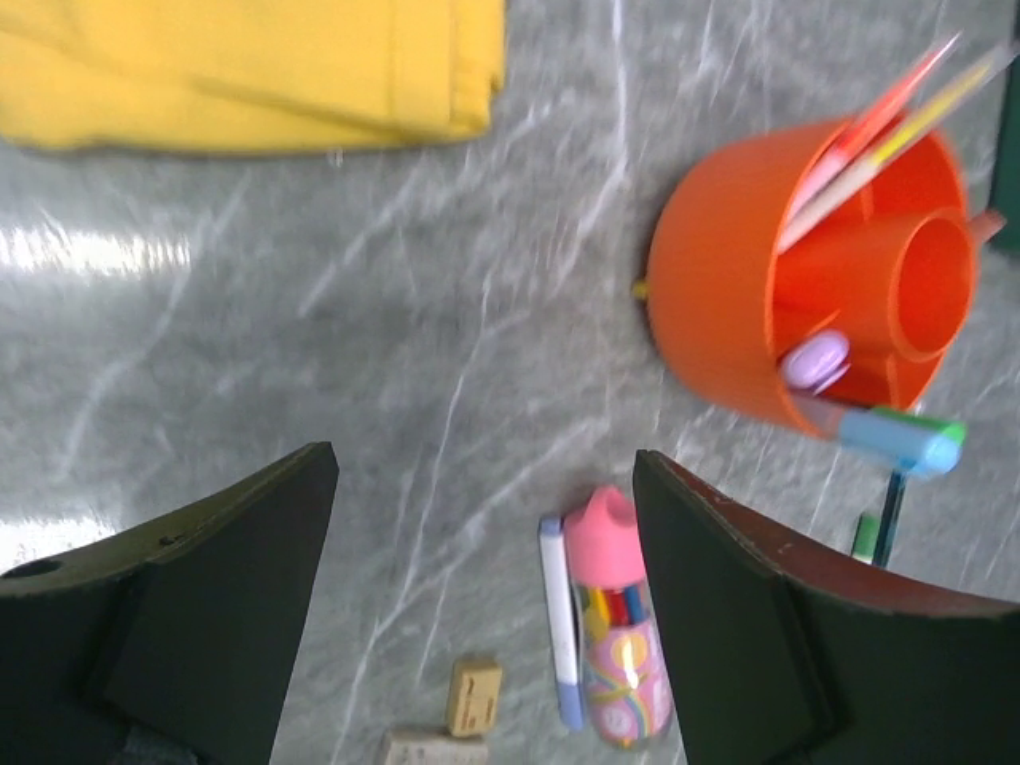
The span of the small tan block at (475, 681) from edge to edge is 2.3 centimetres.
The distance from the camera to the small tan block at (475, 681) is 30.2 centimetres.
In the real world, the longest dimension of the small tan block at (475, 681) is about 3.6 centimetres.
